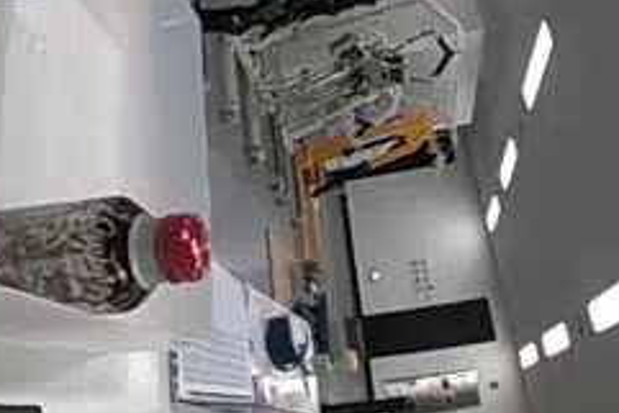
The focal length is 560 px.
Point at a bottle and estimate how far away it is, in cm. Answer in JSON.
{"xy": [86, 255], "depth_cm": 28.3}
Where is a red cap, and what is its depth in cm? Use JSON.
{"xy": [183, 250], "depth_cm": 29.3}
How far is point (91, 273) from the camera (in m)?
0.28
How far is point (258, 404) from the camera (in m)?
1.13
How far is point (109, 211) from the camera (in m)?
0.29
